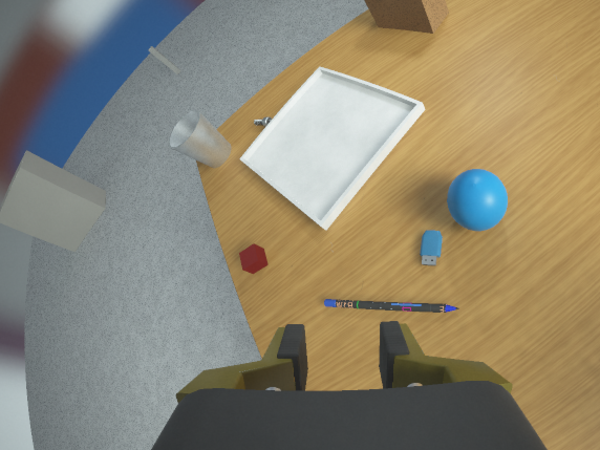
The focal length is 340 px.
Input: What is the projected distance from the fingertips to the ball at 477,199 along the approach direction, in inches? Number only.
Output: 5.8
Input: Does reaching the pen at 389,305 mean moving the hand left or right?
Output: right
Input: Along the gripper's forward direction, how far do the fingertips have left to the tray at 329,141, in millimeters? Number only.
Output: 329
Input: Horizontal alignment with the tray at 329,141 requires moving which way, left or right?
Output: left
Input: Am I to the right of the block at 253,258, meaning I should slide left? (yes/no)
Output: yes
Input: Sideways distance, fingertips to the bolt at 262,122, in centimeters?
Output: left: 11.6
